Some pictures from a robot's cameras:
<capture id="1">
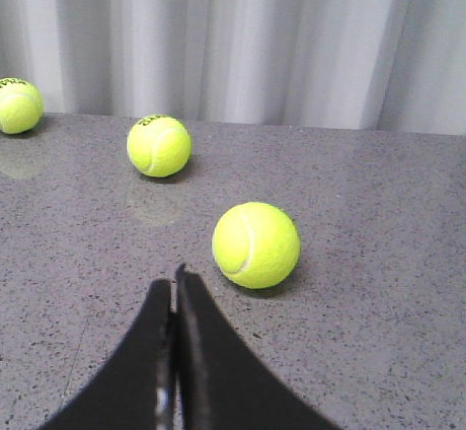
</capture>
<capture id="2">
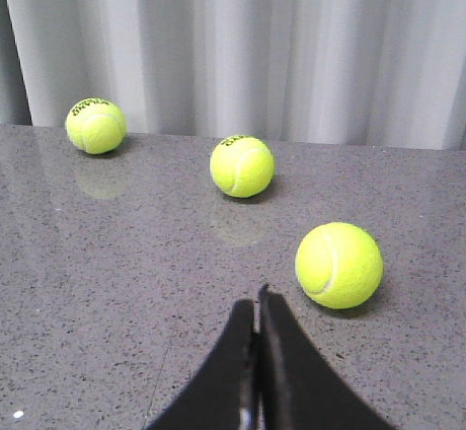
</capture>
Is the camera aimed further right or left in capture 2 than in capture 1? left
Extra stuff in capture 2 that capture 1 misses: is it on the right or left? left
